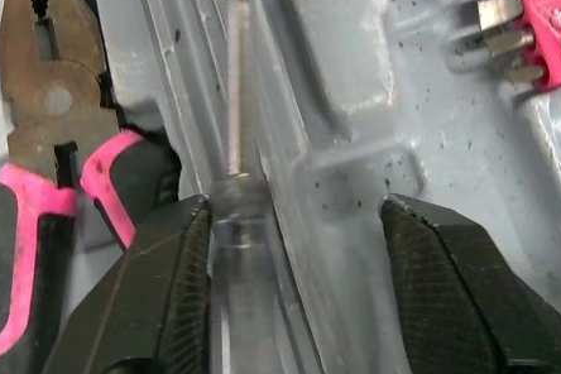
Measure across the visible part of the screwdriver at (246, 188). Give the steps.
True size ≈ 1.1 cm
Opposite edges: (214, 189), (268, 188)
Size in the image = √((268 − 214)² + (189 − 188)²) = 54 px
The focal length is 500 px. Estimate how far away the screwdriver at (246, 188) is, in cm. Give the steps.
Depth = focal length × true size / size in the image = 500 × 1.1 / 54 = 10.2 cm
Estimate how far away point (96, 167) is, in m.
0.113
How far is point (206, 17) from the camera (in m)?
0.117
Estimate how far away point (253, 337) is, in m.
0.094
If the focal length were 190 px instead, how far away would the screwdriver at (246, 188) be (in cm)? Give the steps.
Depth = focal length × true size / size in the image = 190 × 1.1 / 54 = 3.9 cm
